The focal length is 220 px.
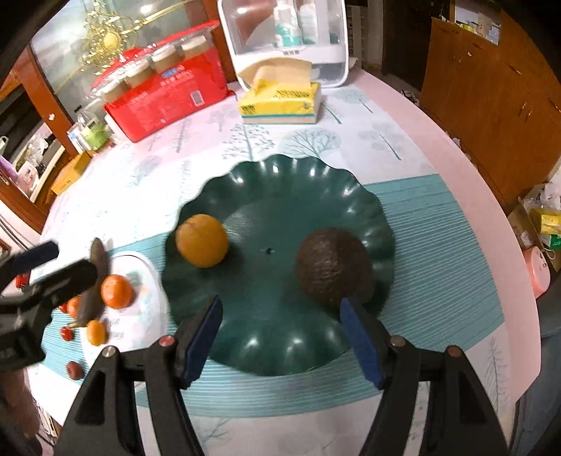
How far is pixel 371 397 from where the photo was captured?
0.142m

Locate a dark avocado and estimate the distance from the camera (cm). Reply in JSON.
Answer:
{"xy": [333, 266], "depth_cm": 15.0}

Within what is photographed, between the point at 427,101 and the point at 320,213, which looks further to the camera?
the point at 427,101

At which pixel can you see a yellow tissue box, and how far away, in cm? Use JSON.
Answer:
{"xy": [280, 102], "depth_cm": 29.3}

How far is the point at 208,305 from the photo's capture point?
103 mm

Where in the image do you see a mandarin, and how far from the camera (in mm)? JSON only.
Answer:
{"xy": [117, 291], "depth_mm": 195}

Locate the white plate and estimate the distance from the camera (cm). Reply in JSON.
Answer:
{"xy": [147, 280], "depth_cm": 22.9}

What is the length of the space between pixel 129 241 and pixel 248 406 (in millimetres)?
272

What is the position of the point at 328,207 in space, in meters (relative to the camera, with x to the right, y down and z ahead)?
(0.051, -0.036, 0.227)

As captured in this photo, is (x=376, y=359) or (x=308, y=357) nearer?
(x=376, y=359)

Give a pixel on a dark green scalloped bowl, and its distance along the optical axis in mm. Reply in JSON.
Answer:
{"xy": [280, 164], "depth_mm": 249}

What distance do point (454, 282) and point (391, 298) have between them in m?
0.083

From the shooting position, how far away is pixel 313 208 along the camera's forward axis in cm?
23.2

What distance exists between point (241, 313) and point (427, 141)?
38.6cm

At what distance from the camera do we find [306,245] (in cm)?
16.8

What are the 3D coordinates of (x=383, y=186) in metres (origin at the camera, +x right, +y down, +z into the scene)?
(0.129, -0.070, 0.243)

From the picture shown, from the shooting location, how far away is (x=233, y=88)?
0.460m

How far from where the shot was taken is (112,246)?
267 millimetres

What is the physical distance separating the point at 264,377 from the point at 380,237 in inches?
6.61

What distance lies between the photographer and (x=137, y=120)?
358 mm

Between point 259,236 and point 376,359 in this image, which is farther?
point 259,236

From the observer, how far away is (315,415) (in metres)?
0.143

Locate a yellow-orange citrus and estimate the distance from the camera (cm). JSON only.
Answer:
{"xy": [201, 240], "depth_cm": 18.5}
